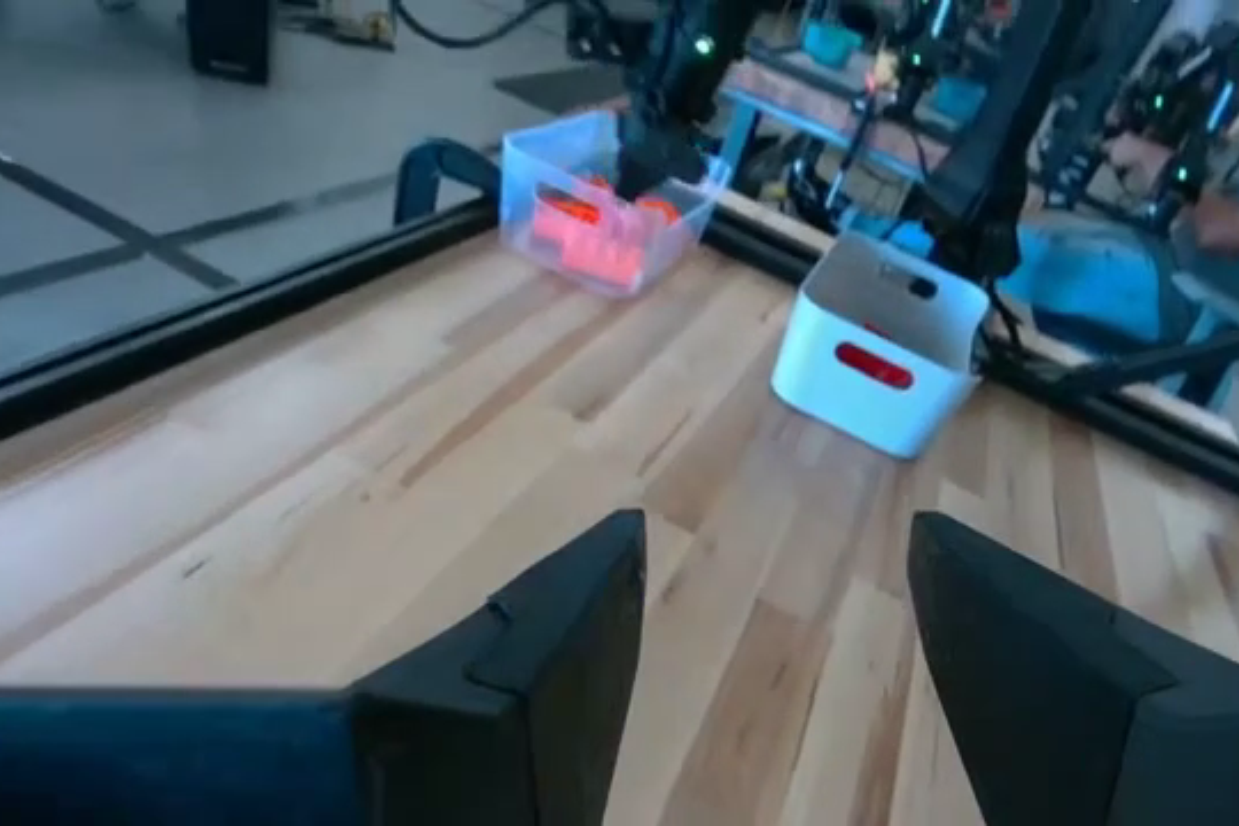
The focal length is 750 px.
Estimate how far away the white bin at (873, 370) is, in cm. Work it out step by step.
True size ≈ 13.0 cm
Edge pixels: (794, 306), (972, 387)
Apparent size = √((972 − 794)² + (387 − 306)²) = 196 px
Depth = focal length × true size ÷ apparent size = 750 × 13.0 ÷ 196 = 49.7 cm
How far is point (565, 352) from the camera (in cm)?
50.2
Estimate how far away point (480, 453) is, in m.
0.40
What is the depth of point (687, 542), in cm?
40.0
